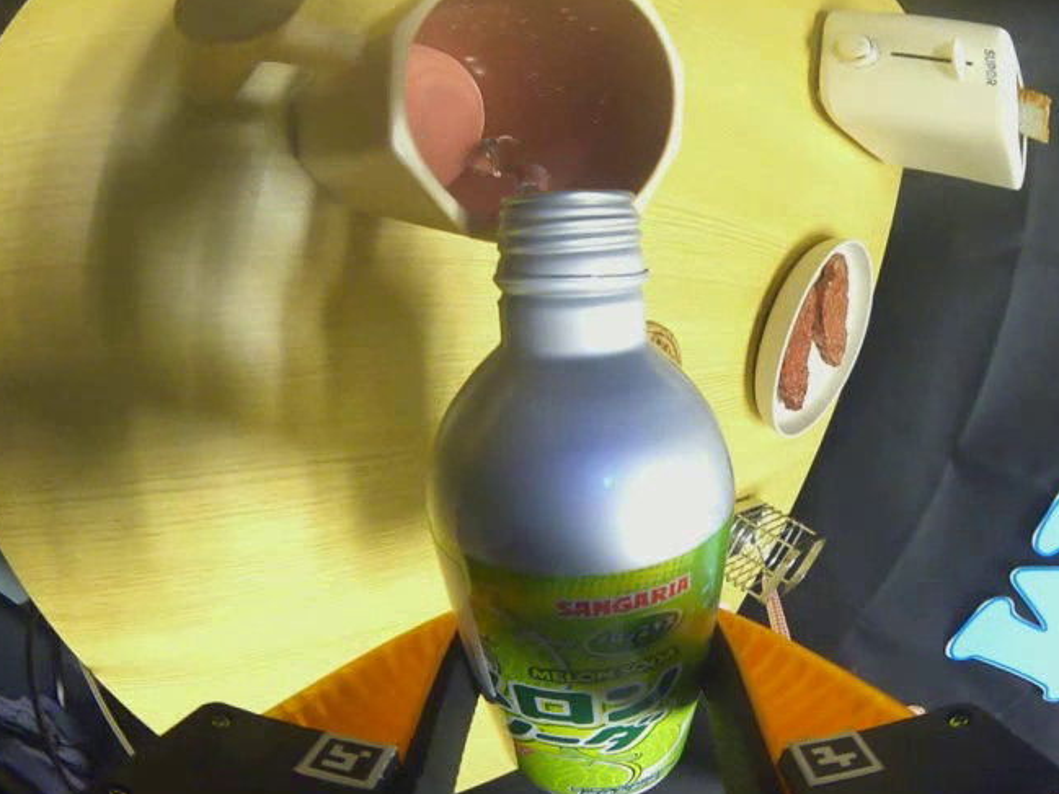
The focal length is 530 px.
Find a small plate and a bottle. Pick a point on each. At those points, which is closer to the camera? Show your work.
Small plate: pixel (828, 375), depth ≈ 52.7 cm
Bottle: pixel (581, 498), depth ≈ 8.3 cm
Comparison: 8.3 < 52.7
Closer to the camera: bottle
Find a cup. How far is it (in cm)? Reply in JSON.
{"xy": [501, 98], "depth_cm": 16.8}
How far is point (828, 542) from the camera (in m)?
0.722
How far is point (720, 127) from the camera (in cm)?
29.3
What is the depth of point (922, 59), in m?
0.256
